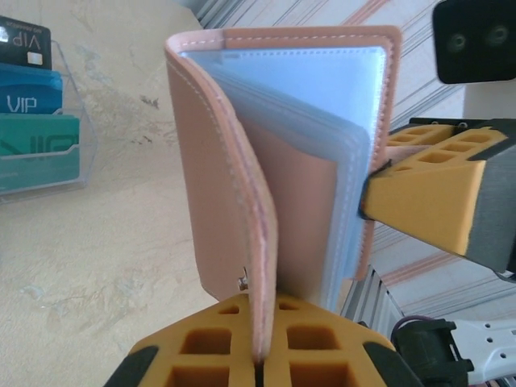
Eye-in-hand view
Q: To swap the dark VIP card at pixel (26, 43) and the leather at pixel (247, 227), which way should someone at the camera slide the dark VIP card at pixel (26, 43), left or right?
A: right
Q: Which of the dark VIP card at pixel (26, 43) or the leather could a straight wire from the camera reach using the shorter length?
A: the leather
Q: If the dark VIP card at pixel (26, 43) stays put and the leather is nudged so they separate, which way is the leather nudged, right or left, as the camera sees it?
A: right
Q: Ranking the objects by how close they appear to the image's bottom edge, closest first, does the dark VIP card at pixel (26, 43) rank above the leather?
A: no
